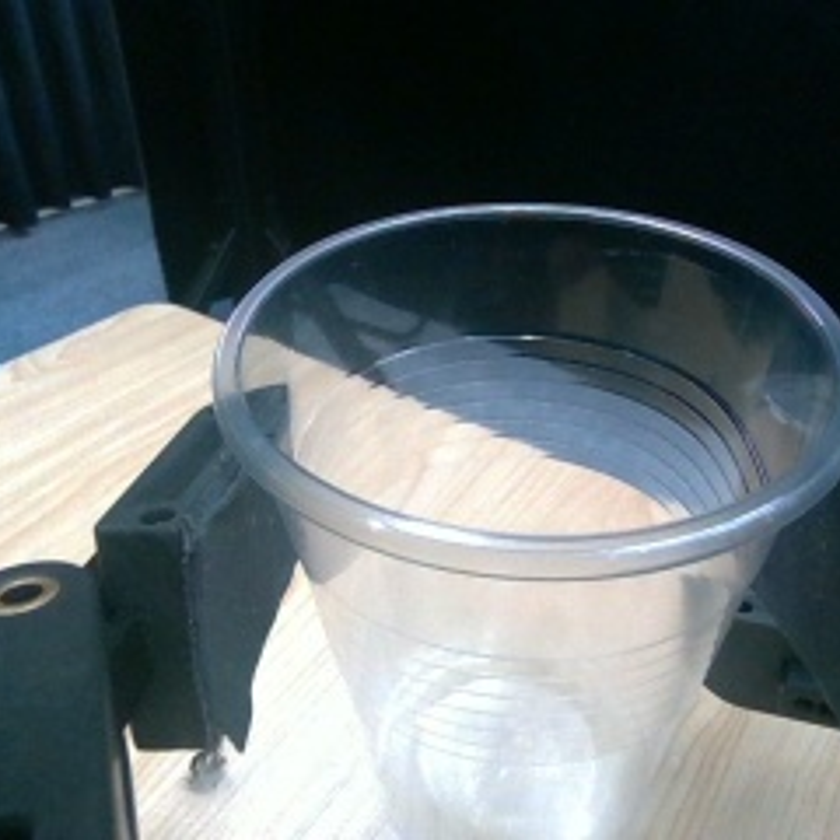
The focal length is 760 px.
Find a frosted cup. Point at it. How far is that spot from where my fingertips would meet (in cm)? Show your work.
Where the fingertips would meet: pixel (512, 471), depth: about 11.4 cm
Frosted cup: pixel (537, 390), depth: about 12.5 cm
Forward = object depth - fingertip depth = 12.5 - 11.4 = 1.1 cm
Right of the fingertips: about 0.5 cm
Down from the fingertips: about -1.3 cm
Straight-line distance = sqrt(forward^2 + right^2 + down^2) = sqrt(1.1^2 + 0.5^2 + (-1.3)^2) = 1.8 cm
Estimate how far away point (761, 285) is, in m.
0.091
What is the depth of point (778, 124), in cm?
87.4
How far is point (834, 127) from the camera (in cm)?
83.8
